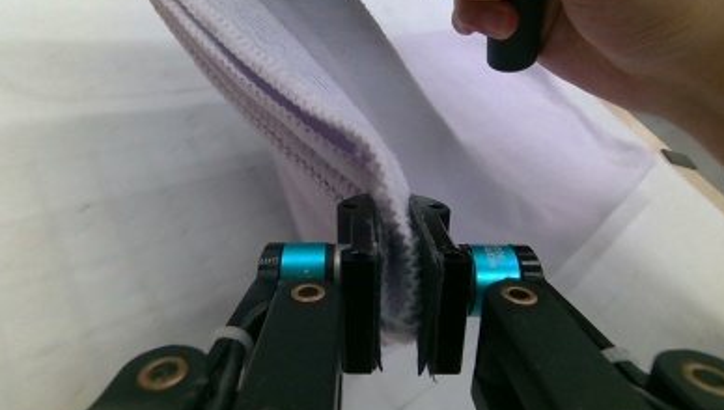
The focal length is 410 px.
Input: Find the real distance, not the image one, between the surface at (x=58, y=213) and the surface at (x=680, y=53).
A) 233 millimetres B) 396 millimetres C) 1143 millimetres D) 673 millimetres
Output: A
Input: Is it the surface at (x=680, y=53) or the surface at (x=717, y=340) that's closer to the camera?
A) the surface at (x=680, y=53) B) the surface at (x=717, y=340)
Output: A
Input: Depth order question: does the surface at (x=422, y=15) come after the surface at (x=657, y=43) going away from the camera?
A) No B) Yes
Output: B
Input: camera to the surface at (x=55, y=133) distance pls
A) 88 millimetres B) 159 millimetres
Output: B
Input: What distance separates the surface at (x=717, y=340) from the surface at (x=73, y=157)?
A) 707 millimetres B) 994 millimetres C) 357 millimetres D) 502 millimetres
Output: C
Input: Estimate depth: the surface at (x=73, y=157).
A) 101 millimetres B) 65 millimetres C) 156 millimetres D) 42 millimetres
Output: C
Input: Give the depth of the surface at (x=58, y=213) relative to the camera.
A) 256 millimetres B) 466 millimetres C) 141 millimetres D) 78 millimetres
Output: C
